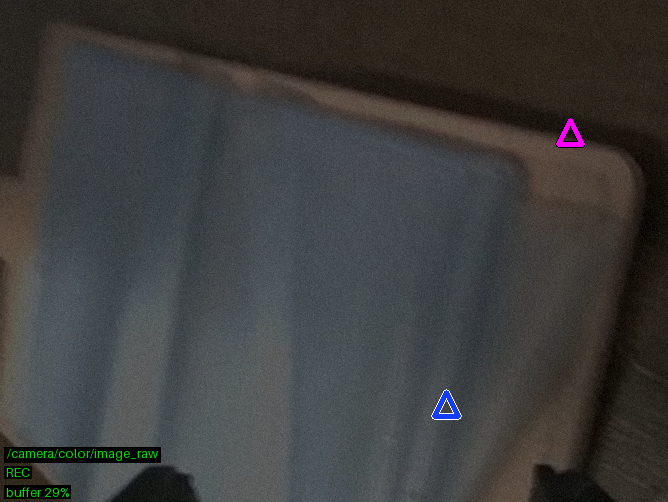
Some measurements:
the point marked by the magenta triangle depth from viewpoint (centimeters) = 12.5
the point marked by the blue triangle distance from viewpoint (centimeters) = 13.4
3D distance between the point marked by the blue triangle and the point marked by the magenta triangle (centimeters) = 4.3
